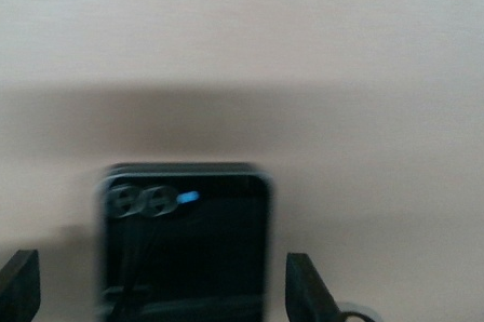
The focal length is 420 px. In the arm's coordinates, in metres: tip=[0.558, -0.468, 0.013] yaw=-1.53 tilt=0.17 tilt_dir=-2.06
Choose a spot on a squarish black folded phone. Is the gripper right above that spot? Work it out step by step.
Squarish black folded phone: pixel (185, 257)
Spot straight below the gripper: (164, 261)
Error right in the image ≈ 0.008 m
Error up in the image ≈ 0.002 m
Image right, in the arm's axes = (cos(yaw), sin(yaw)) = (cos(-1.53), sin(-1.53)) = (0.041, -0.999)
Image up, in the arm's axes = (-sin(yaw), cos(yaw)) = (0.999, 0.041)
Move = error right × image right + error up × image up = 0.008 × (0.041, -0.999) + 0.002 × (0.999, 0.041) = (0.002, -0.008) m
Goal = tip + move = (0.558, -0.468) + (0.002, -0.008) = (0.560, -0.476) m
Length of the move = √(0.002² + (-0.008)²) = 0.008 m
Lined up (within 0.02 m)? 0.008 < 0.02, so yes
